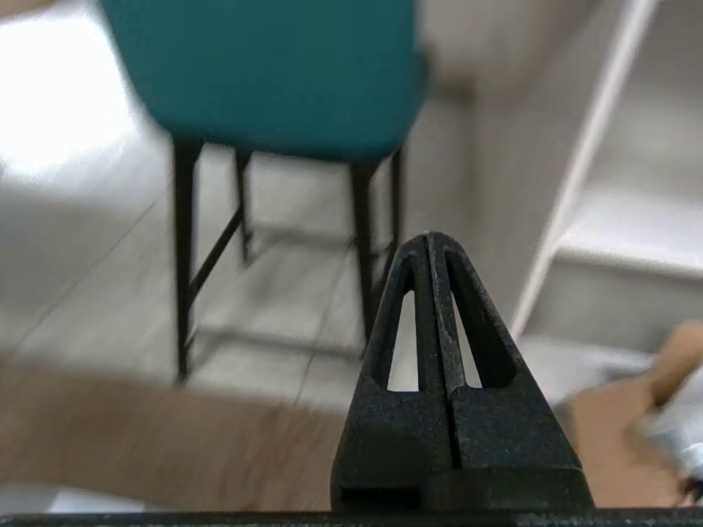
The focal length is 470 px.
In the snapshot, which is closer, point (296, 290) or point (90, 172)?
point (296, 290)

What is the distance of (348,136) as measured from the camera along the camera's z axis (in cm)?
58.9

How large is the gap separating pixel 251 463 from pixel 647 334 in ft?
2.777

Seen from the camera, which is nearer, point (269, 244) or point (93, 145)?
point (269, 244)

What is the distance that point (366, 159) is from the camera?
2.074ft

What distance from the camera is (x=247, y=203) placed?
1.128 metres

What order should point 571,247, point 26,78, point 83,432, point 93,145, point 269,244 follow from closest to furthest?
point 571,247
point 83,432
point 269,244
point 93,145
point 26,78

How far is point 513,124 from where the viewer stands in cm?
100.8

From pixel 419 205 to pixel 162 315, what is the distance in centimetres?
84.0

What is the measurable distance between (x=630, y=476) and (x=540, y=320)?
38.4 cm

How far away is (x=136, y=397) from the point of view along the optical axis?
962 mm

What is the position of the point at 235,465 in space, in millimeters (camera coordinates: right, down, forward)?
(-205, 360, 859)

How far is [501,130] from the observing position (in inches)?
45.62

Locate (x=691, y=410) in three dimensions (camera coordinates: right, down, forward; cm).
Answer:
(46.7, 20.3, 61.1)

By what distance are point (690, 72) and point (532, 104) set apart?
0.275 metres

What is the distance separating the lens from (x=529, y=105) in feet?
2.799

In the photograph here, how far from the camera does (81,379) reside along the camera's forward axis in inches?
38.95

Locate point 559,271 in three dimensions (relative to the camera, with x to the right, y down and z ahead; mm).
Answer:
(482, 19, 1060)

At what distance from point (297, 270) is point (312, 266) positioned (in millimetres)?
41

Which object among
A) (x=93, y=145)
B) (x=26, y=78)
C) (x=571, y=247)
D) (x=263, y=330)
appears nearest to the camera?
(x=571, y=247)

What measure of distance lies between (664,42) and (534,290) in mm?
501

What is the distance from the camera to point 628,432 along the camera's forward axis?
2.277 ft
